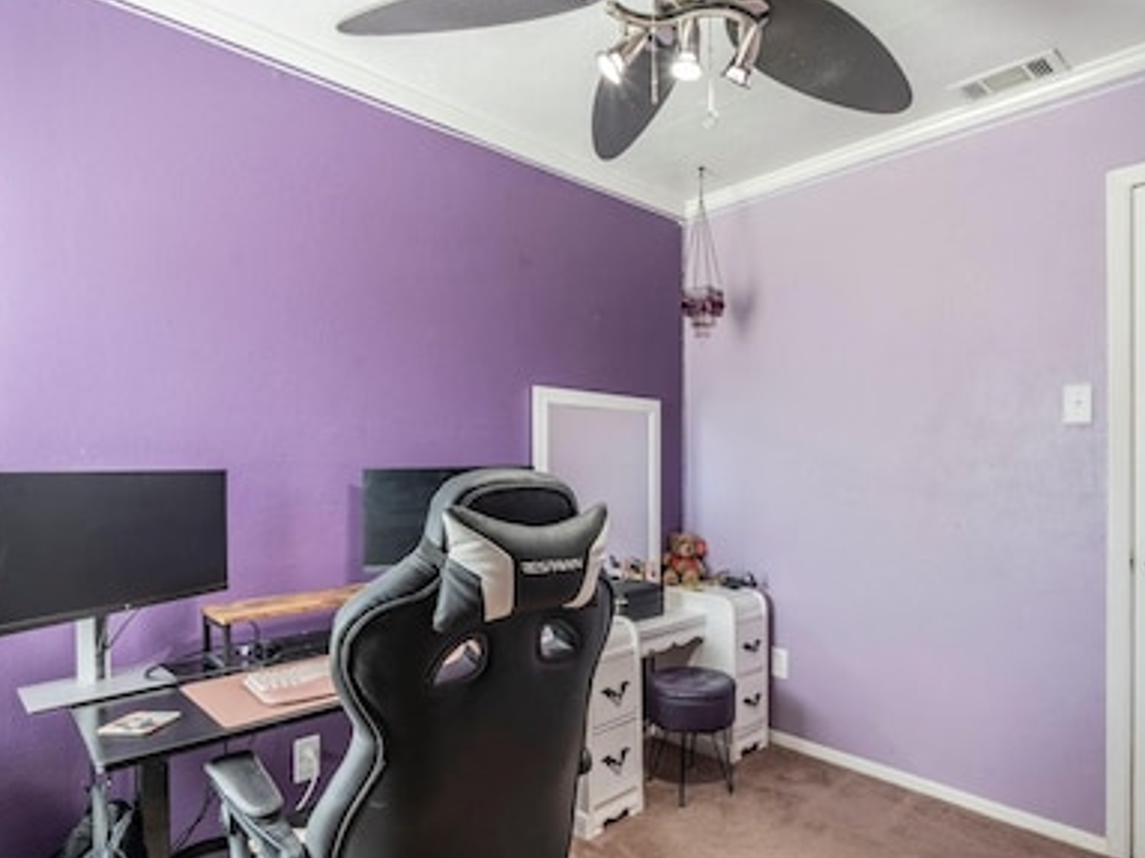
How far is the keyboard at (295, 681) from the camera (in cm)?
173.6
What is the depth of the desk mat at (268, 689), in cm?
164.8
